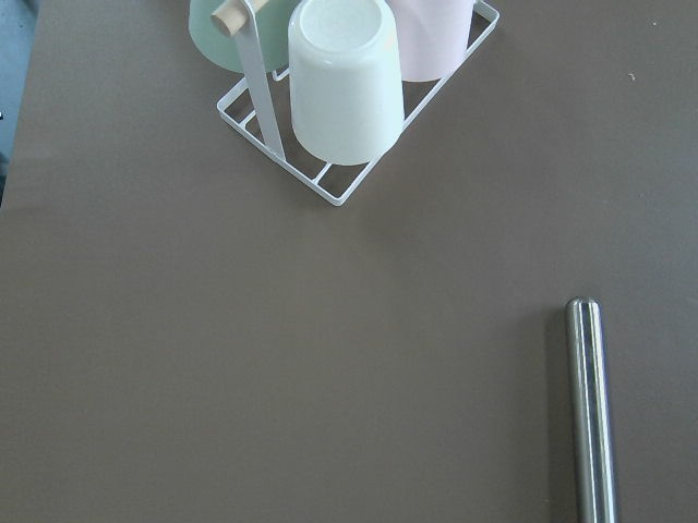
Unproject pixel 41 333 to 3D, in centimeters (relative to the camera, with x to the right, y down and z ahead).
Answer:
(-23.3, 5.3, 38.3)

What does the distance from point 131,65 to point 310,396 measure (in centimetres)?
32.2

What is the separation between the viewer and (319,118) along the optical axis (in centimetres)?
29.8

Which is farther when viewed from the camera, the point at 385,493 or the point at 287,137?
the point at 287,137

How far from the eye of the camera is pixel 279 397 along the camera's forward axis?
1.232 feet

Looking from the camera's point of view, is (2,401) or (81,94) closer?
(2,401)

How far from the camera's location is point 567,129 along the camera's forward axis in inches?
17.13

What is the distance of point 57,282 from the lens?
1.290 feet

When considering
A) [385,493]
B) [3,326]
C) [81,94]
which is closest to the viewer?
[385,493]

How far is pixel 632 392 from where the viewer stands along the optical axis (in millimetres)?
382

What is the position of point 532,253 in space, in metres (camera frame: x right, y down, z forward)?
(0.147, -0.009, 0.407)

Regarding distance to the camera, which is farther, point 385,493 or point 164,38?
point 164,38

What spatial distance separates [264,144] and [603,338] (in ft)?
1.021

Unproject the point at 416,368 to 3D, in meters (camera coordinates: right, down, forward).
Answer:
(0.050, 0.079, 0.383)

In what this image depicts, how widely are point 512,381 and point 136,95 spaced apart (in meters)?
0.387

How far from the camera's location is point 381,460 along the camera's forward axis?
0.366 m

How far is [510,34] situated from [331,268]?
0.271 metres

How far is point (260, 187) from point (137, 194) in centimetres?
9.9

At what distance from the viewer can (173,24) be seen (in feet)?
1.485

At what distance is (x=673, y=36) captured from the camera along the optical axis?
461 mm

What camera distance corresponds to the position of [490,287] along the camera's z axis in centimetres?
40.0

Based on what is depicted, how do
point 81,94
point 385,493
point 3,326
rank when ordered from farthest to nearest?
point 81,94, point 3,326, point 385,493

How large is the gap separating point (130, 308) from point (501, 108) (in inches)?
13.67
